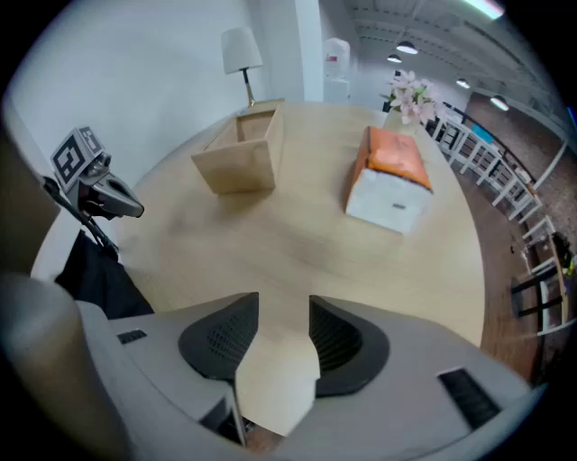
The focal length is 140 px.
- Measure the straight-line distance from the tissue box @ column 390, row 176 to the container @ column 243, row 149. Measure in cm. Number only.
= 17.8
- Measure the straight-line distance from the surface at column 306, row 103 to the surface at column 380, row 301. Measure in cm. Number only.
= 87.5
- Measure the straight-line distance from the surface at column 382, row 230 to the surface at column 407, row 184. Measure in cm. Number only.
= 6.3
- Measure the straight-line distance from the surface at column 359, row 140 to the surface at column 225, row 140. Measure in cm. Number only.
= 31.8
